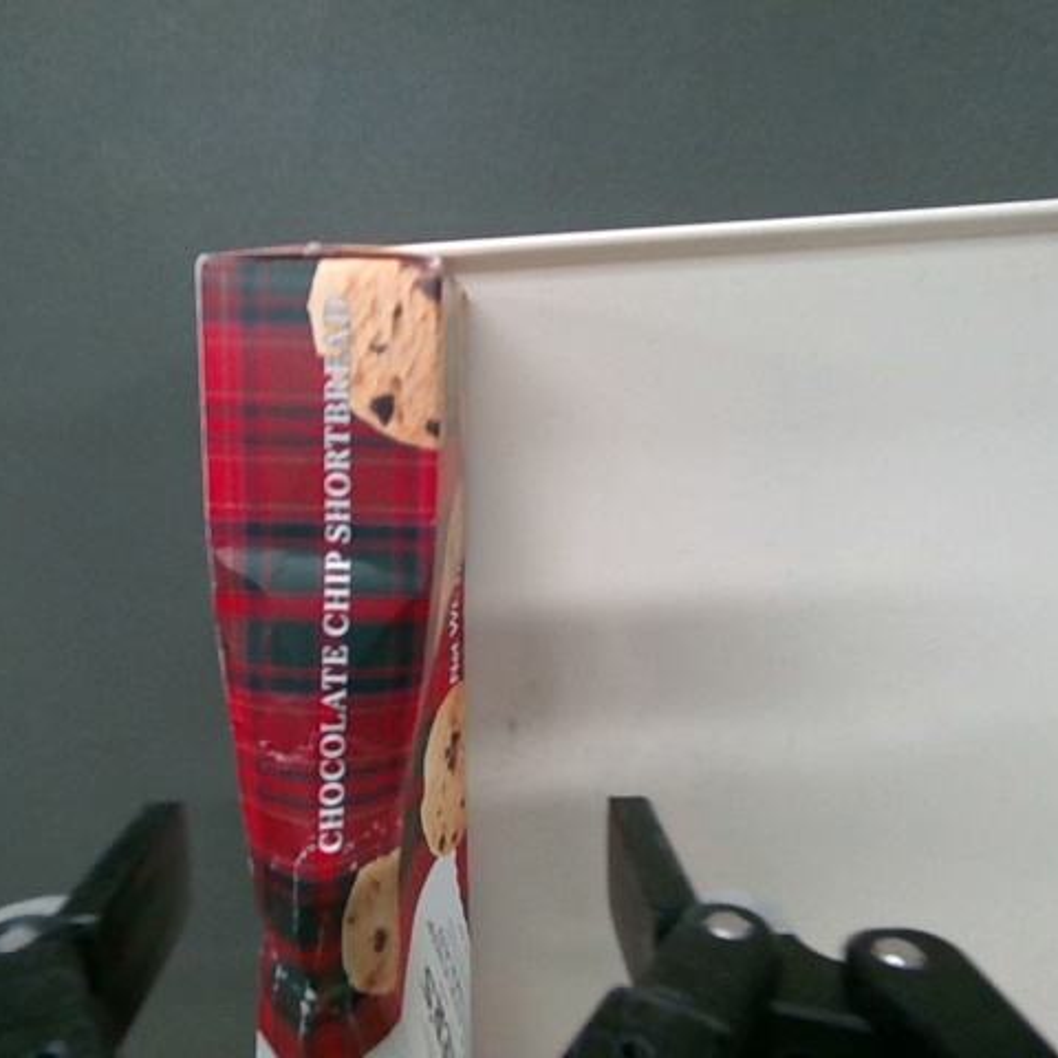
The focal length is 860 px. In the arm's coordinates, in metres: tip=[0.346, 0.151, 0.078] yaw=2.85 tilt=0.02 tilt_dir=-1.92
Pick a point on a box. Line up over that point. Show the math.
Box: at (331, 640)
Where the gripper would land: (390, 814)
Offset right in the image: about -0.006 m
Offset up in the image: about 0.043 m
Image right, in the arm's axes = (cos(yaw), sin(yaw)) = (cos(2.85), sin(2.85)) = (-0.958, 0.287)
Image up, in the arm's axes = (-sin(yaw), cos(yaw)) = (-0.287, -0.958)
Move = offset right * image right + offset up * image up = -0.006 * (-0.958, 0.287) + 0.043 * (-0.287, -0.958) = (-0.007, -0.043) m
Target = tip + move = (0.346, 0.151) + (-0.007, -0.043) = (0.339, 0.108) m
Distance to move = sqrt((-0.007)^2 + (-0.043)^2) = 0.044 m
Already lined up (within 0.02 m)? 0.044 >= 0.02, so no
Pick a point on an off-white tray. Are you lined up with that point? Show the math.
Off-white tray: at (801, 552)
Where the gripper would land: (390, 814)
Offset right in the image: about 0.104 m
Offset up in the image: about 0.039 m
Image right, in the arm's axes = (cos(yaw), sin(yaw)) = (cos(2.85), sin(2.85)) = (-0.958, 0.287)
Image up, in the arm's axes = (-sin(yaw), cos(yaw)) = (-0.287, -0.958)
Move = offset right * image right + offset up * image up = 0.104 * (-0.958, 0.287) + 0.039 * (-0.287, -0.958) = (-0.111, -0.008) m
Target = tip + move = (0.346, 0.151) + (-0.111, -0.008) = (0.235, 0.143) m
Distance to move = sqrt((-0.111)^2 + (-0.008)^2) = 0.111 m
Lined up (within 0.02 m)? 0.111 >= 0.02, so no
